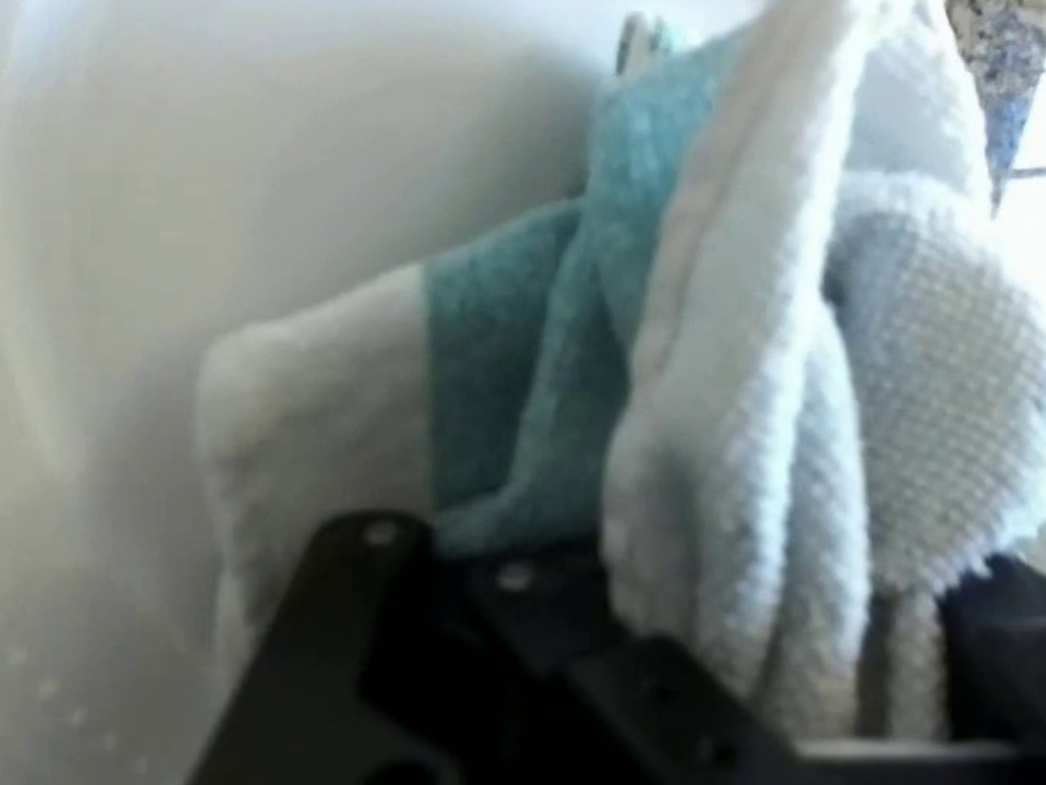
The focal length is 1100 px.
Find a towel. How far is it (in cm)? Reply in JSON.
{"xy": [722, 373], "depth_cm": 9.9}
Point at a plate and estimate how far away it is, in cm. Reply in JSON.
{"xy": [142, 77], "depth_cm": 13.3}
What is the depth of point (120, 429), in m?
0.134
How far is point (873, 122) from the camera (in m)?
0.119
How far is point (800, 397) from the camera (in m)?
0.102
